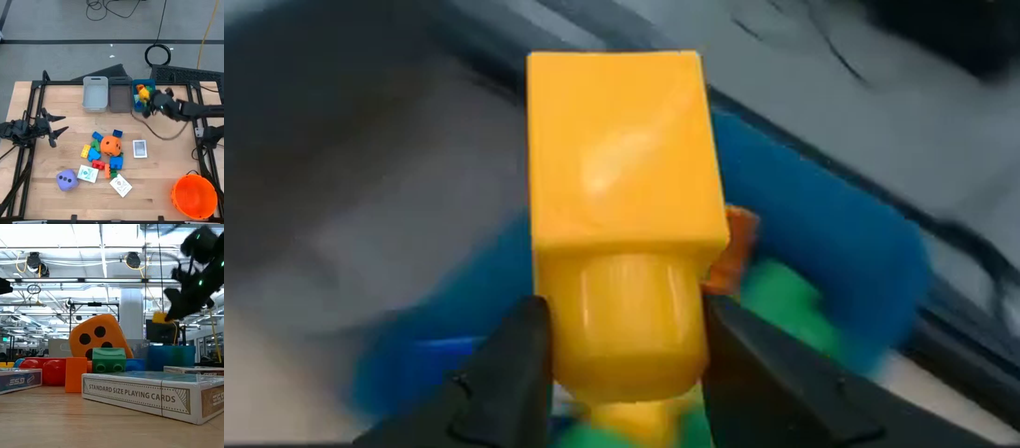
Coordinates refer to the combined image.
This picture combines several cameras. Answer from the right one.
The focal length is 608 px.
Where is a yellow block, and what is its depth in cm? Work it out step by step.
Location: (616, 196)
Edges: (623, 55), (637, 400)
Span in the image = sqrt((637 - 623)**2 + (400 - 55)**2) = 345 px
Actual span ~ 5.5 cm
Depth = focal length * actual span / span in the image = 608 * 5.5 / 345 = 9.7 cm
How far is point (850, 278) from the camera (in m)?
0.239
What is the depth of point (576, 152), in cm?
9.4
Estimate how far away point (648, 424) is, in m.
0.182
